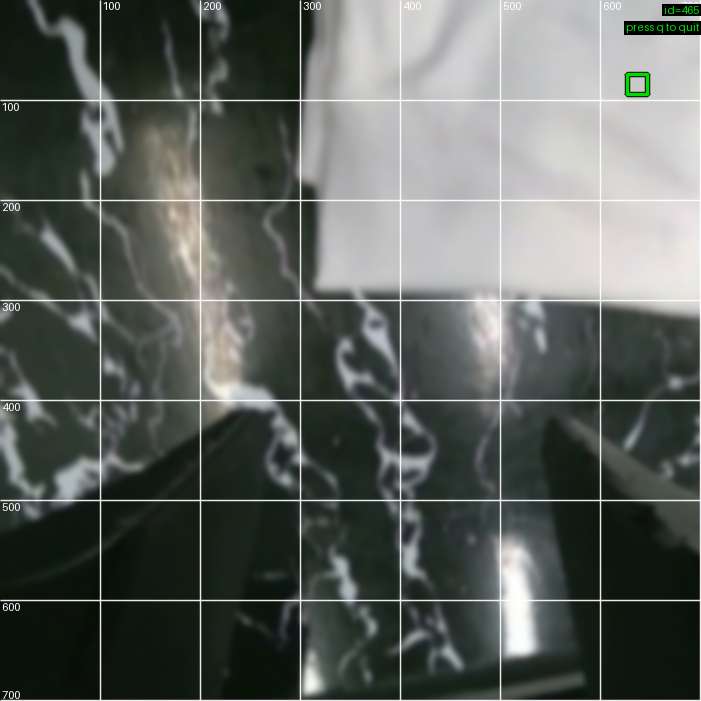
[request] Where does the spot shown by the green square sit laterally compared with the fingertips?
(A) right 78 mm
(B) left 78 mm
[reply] (A)
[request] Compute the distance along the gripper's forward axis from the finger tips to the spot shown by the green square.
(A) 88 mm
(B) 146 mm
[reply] (B)
